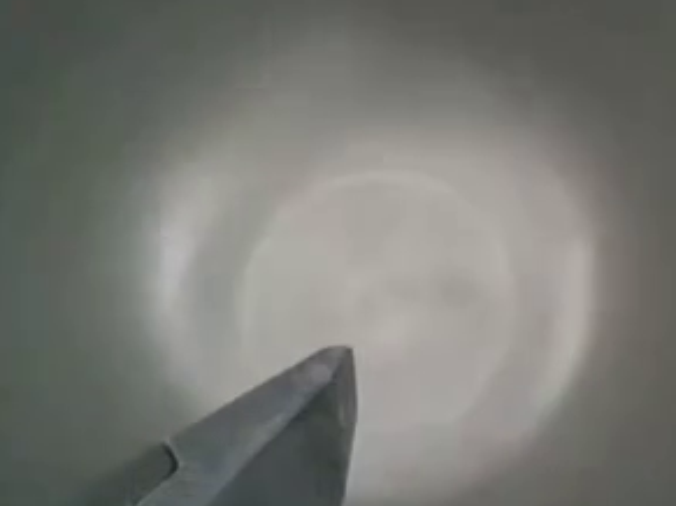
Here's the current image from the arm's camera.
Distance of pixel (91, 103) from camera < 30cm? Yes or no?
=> Yes
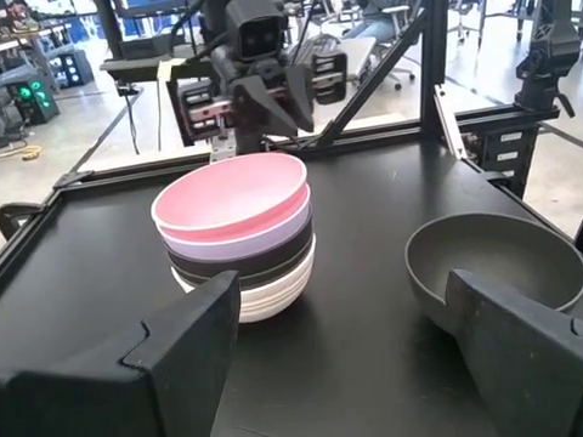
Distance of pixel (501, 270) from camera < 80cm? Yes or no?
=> Yes
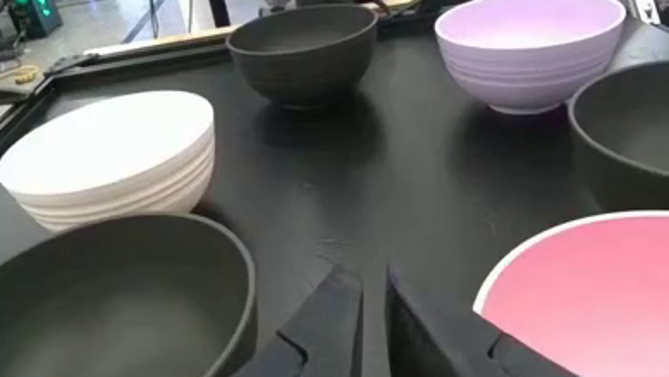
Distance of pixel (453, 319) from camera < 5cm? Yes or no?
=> No
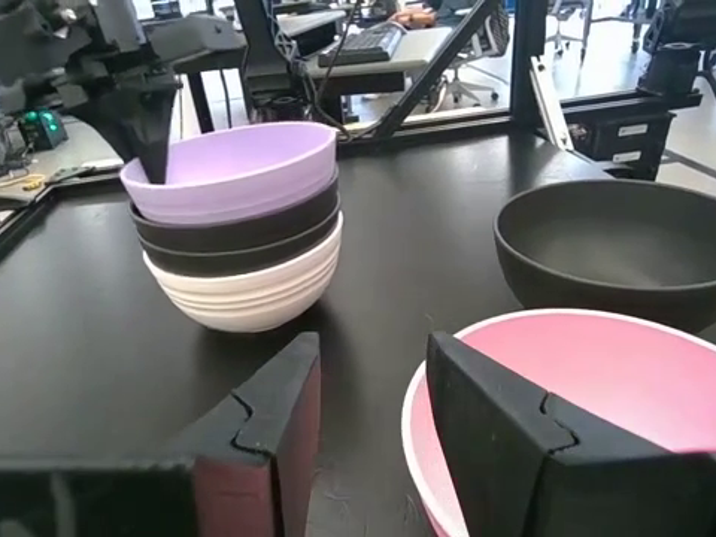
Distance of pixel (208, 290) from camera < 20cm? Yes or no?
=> No
